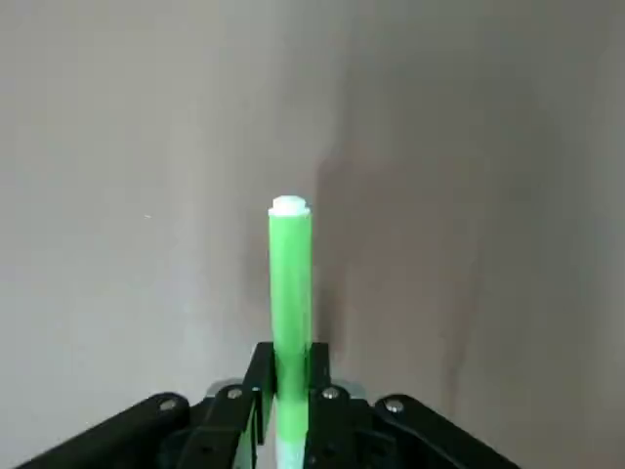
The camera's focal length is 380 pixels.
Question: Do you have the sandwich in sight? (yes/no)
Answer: no

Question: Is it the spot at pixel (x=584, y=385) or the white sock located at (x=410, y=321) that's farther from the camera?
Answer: no white sock visible

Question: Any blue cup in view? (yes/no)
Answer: no

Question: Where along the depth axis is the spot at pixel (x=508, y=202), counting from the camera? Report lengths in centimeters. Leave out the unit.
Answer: 19.6

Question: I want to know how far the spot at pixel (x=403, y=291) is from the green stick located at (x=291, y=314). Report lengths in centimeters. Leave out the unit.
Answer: 8.5

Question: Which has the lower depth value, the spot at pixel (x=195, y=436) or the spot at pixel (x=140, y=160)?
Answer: spot at pixel (x=195, y=436)

